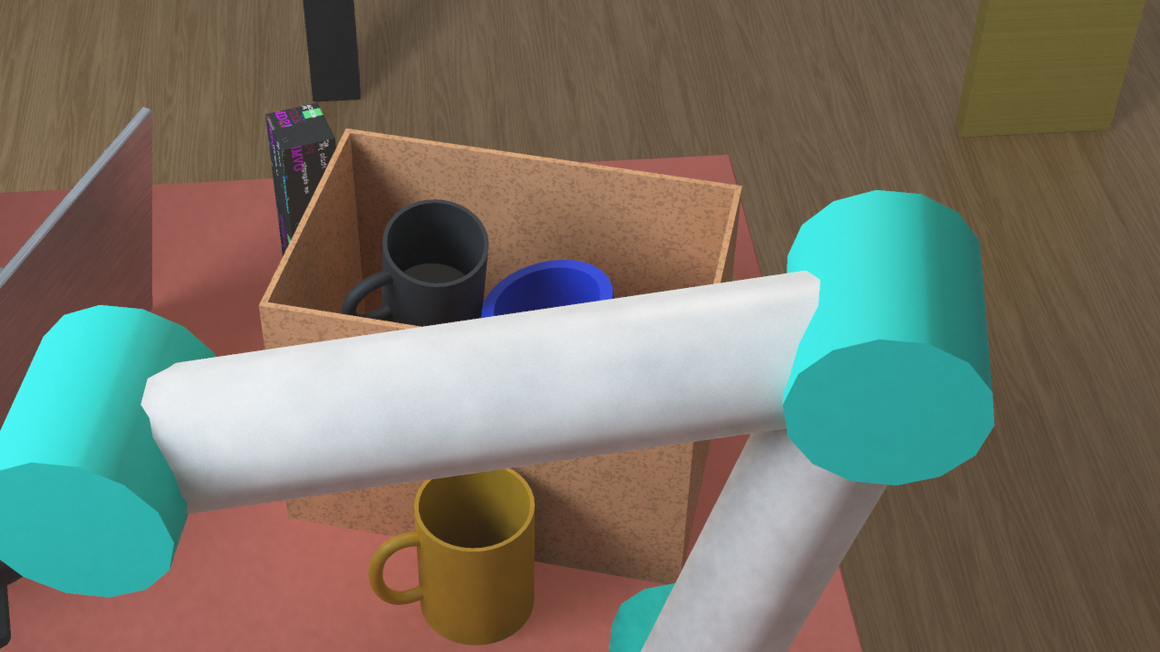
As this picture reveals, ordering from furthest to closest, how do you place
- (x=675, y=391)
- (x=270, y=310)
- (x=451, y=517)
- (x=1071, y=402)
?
1. (x=1071, y=402)
2. (x=451, y=517)
3. (x=270, y=310)
4. (x=675, y=391)

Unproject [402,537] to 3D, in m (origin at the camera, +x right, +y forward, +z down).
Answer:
(-0.121, 1.250, 0.145)

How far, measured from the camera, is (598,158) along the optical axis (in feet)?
9.414

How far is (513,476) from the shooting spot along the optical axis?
1278 mm

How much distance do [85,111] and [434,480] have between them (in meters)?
1.847

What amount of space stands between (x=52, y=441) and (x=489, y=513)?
567 mm

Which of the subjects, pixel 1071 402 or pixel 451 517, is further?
pixel 1071 402

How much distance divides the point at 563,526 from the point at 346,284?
0.266 metres

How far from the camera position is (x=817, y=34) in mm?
3127

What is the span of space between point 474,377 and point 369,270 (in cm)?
67.4

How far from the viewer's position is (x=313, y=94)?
2945 mm

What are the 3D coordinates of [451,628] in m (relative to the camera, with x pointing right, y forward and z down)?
(-0.091, 1.290, 0.214)

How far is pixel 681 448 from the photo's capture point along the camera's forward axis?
48.75 inches

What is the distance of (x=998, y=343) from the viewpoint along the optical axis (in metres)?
2.583

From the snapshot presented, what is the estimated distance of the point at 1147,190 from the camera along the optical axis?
2.839 metres

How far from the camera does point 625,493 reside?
1.282 m

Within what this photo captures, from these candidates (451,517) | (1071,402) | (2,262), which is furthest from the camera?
(1071,402)

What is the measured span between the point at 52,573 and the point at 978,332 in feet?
1.403

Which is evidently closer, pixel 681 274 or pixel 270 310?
pixel 270 310

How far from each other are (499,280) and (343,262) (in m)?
0.125

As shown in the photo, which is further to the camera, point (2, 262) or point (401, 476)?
point (2, 262)

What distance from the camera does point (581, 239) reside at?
1391 millimetres

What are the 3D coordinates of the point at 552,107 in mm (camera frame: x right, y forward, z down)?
(-45, 2962, -355)
